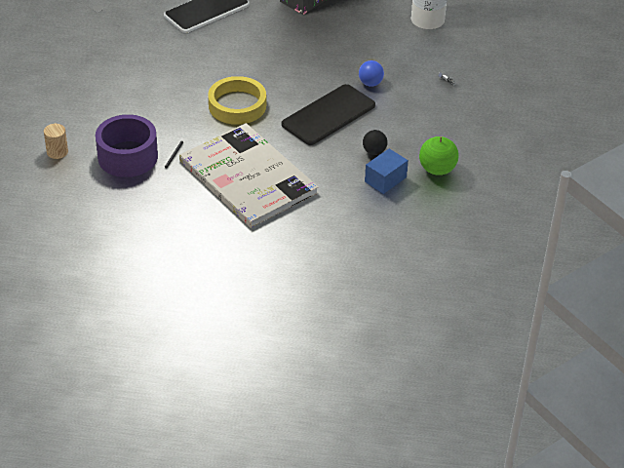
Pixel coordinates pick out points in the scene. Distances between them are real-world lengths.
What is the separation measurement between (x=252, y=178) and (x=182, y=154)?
0.123 metres

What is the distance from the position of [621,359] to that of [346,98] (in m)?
1.195

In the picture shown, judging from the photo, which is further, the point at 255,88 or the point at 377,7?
the point at 377,7

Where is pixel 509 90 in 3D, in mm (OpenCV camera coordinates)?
(332, -242, 2380)

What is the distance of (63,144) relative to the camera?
7.279 feet

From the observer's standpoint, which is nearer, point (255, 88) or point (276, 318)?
point (276, 318)

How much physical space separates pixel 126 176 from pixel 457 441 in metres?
0.696

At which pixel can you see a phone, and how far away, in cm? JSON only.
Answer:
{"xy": [202, 13], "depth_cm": 250.4}

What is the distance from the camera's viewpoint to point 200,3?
252.5 centimetres

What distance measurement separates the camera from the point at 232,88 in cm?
235.5

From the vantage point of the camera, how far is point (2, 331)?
1969 millimetres

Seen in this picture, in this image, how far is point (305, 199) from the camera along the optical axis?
217.5cm

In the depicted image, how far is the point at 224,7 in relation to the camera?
8.262ft

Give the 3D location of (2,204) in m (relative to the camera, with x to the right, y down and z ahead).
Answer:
(-0.471, -0.045, 2.154)

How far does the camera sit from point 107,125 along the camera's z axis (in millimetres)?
2221

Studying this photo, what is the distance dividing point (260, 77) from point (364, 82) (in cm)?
17.6

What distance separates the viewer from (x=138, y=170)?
7.220 feet

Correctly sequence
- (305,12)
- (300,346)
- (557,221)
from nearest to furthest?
(557,221)
(300,346)
(305,12)
